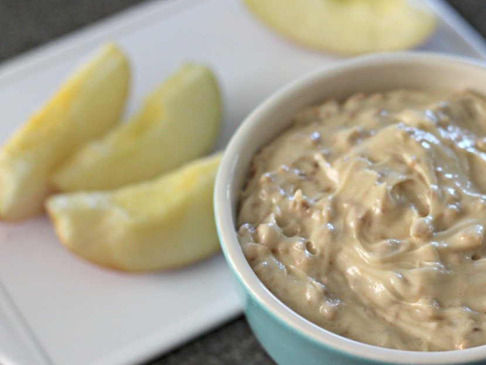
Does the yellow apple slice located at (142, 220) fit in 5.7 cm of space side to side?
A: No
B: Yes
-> B
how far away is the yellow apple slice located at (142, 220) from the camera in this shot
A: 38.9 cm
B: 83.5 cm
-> A
